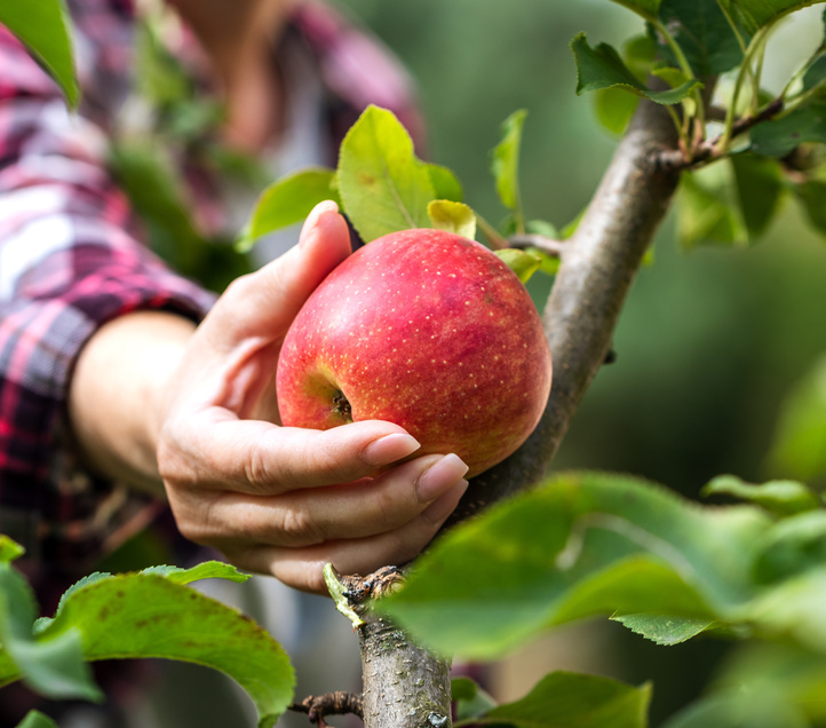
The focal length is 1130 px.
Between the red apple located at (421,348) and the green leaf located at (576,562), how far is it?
Somewhere around 0.114 metres.

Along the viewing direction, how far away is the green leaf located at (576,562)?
It's 0.229 metres away.

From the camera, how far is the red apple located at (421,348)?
Somewhere near 0.329 metres.

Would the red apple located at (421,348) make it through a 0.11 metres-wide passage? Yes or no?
Yes.

